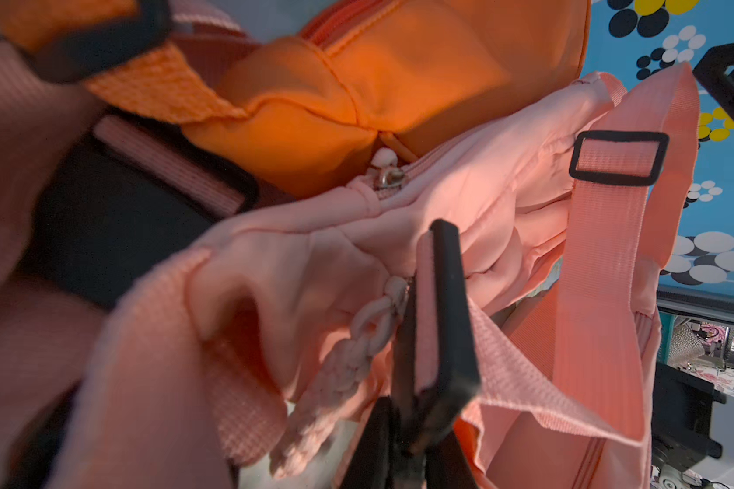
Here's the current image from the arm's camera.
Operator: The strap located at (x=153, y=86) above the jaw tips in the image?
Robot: yes
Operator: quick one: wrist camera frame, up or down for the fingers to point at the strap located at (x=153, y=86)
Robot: up
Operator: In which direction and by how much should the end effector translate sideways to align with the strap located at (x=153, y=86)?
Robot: 5.5cm left
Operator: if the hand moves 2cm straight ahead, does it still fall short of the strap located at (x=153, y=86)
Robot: no
